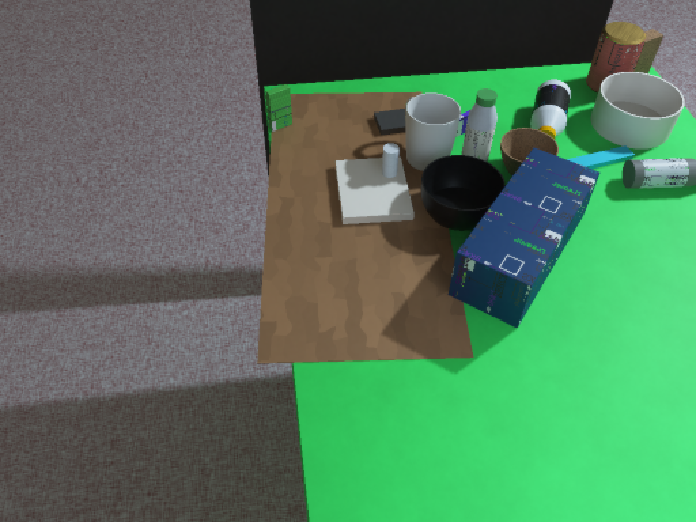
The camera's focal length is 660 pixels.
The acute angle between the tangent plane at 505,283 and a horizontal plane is 89°.
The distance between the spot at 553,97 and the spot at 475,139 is 19.0 centimeters.
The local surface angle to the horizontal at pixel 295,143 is 0°.
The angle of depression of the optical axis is 48°.
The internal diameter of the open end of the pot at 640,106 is 13.0 centimeters.
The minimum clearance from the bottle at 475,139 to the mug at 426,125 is 1.3 centimeters.
